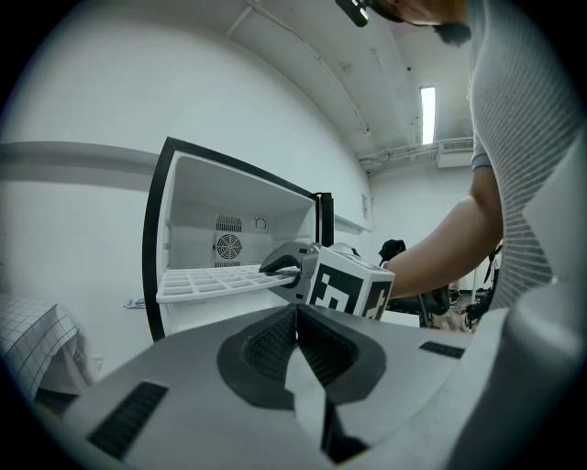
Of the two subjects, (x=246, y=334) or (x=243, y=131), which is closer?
(x=246, y=334)

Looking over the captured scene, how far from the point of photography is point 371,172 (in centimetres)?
307.6

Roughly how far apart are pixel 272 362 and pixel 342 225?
2296mm

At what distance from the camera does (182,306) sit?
0.305 m

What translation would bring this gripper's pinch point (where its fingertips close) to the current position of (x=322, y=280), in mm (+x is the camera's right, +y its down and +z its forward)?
(20, -9, 19)

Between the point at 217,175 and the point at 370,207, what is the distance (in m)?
3.445

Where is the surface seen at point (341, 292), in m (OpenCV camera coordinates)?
(0.041, 0.048, 0.108)

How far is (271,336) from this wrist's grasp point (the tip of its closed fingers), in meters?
0.045

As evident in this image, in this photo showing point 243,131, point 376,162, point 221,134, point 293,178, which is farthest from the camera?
point 376,162

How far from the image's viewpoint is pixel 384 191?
295.1cm

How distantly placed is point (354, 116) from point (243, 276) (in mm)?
2649

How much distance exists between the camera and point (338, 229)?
210.5 centimetres

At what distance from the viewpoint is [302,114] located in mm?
1306

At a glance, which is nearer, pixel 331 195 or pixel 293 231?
pixel 331 195

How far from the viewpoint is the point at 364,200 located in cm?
271.6

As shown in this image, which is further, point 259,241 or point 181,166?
point 259,241

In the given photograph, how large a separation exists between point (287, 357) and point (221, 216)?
42.0cm

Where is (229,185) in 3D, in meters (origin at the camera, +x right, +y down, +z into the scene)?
(-0.145, -0.112, 0.291)

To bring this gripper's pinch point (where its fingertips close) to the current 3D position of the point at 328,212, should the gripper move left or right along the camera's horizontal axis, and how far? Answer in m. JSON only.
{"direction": "right", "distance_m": 0.102}

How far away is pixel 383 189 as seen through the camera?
9.737 ft

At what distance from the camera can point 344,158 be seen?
2080 millimetres

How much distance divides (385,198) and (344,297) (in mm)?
3693

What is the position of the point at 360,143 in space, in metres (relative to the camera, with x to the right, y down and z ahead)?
(1.309, -1.761, 2.239)

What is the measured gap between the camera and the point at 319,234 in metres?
0.422

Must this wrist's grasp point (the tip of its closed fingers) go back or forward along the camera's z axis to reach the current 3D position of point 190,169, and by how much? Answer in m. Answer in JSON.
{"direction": "forward", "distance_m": 0.098}

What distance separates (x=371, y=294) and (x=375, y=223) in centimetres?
357.2

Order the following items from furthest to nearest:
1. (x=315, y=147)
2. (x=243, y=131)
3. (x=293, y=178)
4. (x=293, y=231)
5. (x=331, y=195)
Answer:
(x=315, y=147) → (x=293, y=178) → (x=243, y=131) → (x=293, y=231) → (x=331, y=195)
